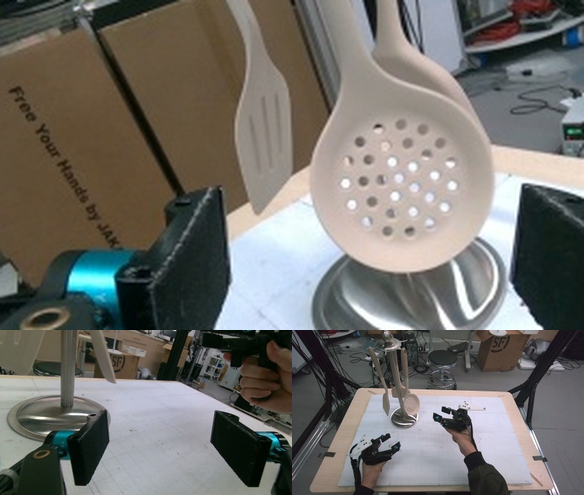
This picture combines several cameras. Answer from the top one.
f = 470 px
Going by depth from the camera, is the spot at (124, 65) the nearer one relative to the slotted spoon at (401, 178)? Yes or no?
no

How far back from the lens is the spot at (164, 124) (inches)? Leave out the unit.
72.9

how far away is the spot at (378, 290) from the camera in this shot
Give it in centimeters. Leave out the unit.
34.1

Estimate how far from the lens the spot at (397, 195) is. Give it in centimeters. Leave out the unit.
26.2

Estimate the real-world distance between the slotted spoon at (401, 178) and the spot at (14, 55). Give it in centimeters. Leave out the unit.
170.6

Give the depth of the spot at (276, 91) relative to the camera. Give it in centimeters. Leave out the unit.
33.9

